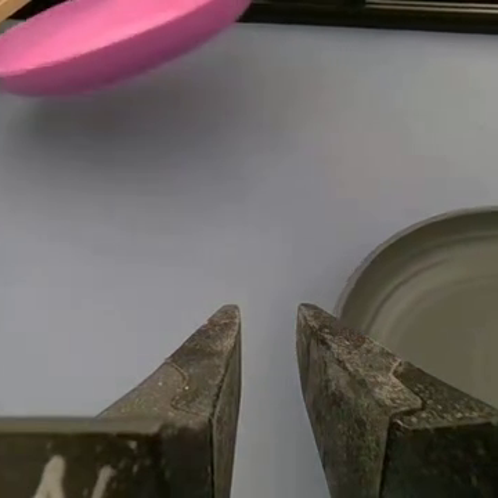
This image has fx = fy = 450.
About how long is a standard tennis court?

A standard tennis court is about 23.8 metres (78 feet) long.

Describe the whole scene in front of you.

My two dark, worn gripper fingers point into view over a smooth pale grey surface, with nothing between them. A round grey-green dish is partly visible on the right, and a bright pink, plate-like object sits at the top left. A dark edge runs along the top of the view.

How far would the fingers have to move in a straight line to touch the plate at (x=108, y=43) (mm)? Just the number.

193

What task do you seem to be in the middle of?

I seem to be moving my open gripper over a table to handle some dishes.

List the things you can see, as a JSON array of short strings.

["two dark gripper fingers", "pink plate-like object", "grey-green round dish", "pale grey surface"]

